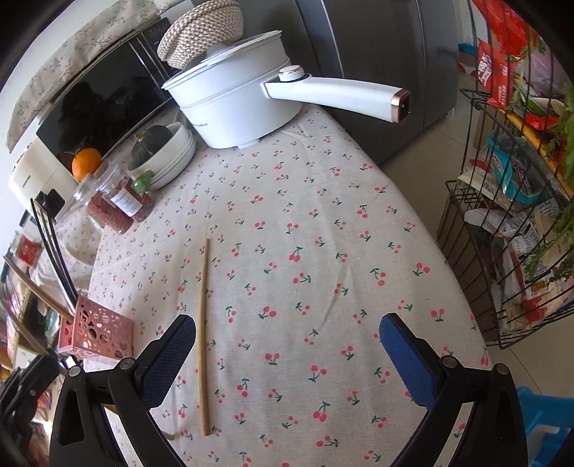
The Euclidean distance from the spot at pixel (234, 70) to the white electric pot seen at (229, 104) measures 5.8 cm.
The Euclidean distance from the spot at pixel (182, 219) to the spot at pixel (202, 97) measures 19.9 cm.
The Euclidean distance from the spot at pixel (116, 330) to the spot at pixel (286, 296) measures 23.8 cm.
The Euclidean distance from the spot at pixel (233, 205) to the spot at pixel (217, 70) measures 20.5 cm.
From the lens, the white electric pot seen at (229, 104) is about 27.6 cm away.
Measured from the camera, the spot at pixel (233, 205) is 29.5 cm away.
Measured from the camera, the farther of the spot at pixel (202, 97) and the spot at pixel (217, 70) is the spot at pixel (202, 97).
The camera is separated from the spot at pixel (286, 296) by 20.8 cm.
